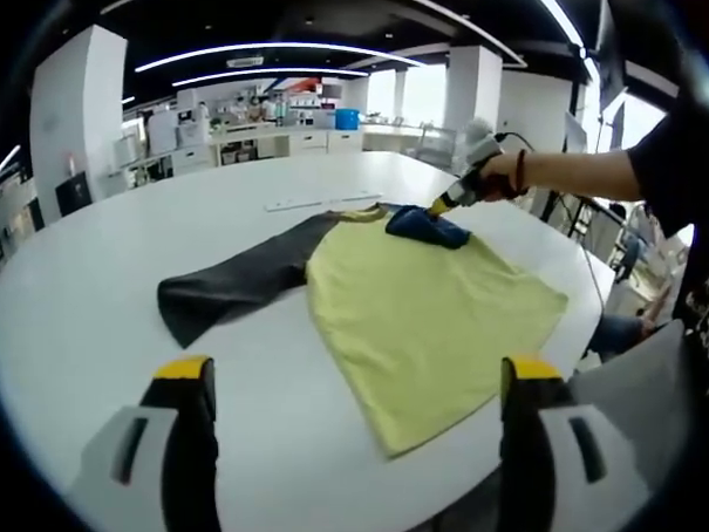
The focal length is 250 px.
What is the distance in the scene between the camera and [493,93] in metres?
3.103

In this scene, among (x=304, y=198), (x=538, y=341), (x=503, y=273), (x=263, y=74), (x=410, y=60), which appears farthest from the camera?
(x=263, y=74)

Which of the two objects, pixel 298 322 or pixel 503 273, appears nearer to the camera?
pixel 298 322

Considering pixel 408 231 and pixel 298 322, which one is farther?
pixel 408 231

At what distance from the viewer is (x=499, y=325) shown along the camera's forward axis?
275 mm

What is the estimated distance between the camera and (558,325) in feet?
0.886

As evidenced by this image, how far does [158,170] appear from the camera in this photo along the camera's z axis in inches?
130.82

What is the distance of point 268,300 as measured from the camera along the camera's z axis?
0.298m

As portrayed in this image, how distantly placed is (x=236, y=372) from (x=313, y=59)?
275.50 inches

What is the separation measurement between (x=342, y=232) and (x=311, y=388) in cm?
29.5

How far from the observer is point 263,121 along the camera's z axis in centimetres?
461.6

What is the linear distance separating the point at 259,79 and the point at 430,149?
5.046 m

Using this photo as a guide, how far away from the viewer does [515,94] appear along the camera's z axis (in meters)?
3.177

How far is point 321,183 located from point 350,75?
6.904 metres

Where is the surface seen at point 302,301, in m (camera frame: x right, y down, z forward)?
(-0.064, 0.045, 0.302)

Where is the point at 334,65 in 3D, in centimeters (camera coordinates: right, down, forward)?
(-56.5, -549.0, 513.4)

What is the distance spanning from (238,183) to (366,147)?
2.546 metres

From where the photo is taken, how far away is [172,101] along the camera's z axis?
3840 mm

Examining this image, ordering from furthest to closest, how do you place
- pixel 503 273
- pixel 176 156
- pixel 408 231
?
1. pixel 176 156
2. pixel 408 231
3. pixel 503 273

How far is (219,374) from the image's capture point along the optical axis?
0.204m

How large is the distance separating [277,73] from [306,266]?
22.376ft

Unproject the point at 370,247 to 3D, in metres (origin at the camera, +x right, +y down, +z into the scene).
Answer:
(0.027, -0.030, 0.408)

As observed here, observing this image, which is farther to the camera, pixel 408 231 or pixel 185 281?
pixel 408 231
